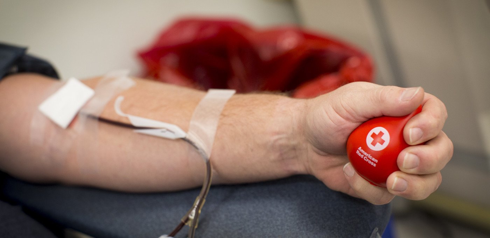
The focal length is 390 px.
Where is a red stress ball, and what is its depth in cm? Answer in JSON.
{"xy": [378, 147], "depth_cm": 29.0}
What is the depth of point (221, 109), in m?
0.401
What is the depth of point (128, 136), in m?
0.428
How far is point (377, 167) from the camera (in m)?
0.293
